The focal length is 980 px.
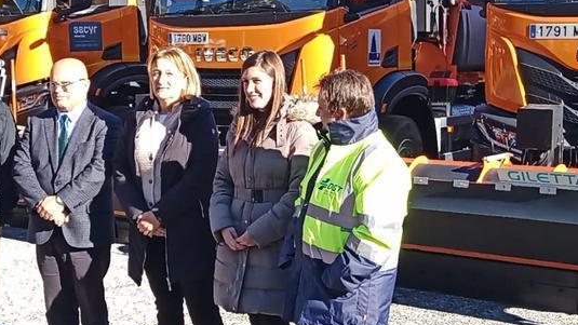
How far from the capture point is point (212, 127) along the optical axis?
431 centimetres

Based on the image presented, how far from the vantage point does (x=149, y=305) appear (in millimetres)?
6121

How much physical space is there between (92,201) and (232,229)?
2.79 ft

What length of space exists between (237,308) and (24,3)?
6602mm

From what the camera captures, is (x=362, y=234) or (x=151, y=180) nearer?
(x=362, y=234)

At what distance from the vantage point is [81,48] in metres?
9.53

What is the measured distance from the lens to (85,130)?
451 centimetres

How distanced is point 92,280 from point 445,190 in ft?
7.02

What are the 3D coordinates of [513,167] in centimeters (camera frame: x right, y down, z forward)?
(122, 3, 544)

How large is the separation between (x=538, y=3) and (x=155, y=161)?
2.97 meters

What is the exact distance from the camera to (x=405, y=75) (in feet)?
25.8

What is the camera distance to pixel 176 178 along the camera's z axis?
420cm

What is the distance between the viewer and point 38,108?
9.40 metres

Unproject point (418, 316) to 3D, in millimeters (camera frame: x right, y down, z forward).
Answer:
(755, 904, 5819)

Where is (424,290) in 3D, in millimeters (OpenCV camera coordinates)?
(835, 799, 6180)

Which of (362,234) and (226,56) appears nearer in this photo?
(362,234)

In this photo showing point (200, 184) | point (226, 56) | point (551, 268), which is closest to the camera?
point (200, 184)

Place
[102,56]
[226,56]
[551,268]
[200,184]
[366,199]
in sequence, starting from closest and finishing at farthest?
[366,199]
[200,184]
[551,268]
[226,56]
[102,56]

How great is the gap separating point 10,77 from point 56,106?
5.33 meters

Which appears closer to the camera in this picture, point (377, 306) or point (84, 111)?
point (377, 306)

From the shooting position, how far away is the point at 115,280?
6687mm

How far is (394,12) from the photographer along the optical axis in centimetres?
788

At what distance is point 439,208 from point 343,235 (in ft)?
7.37
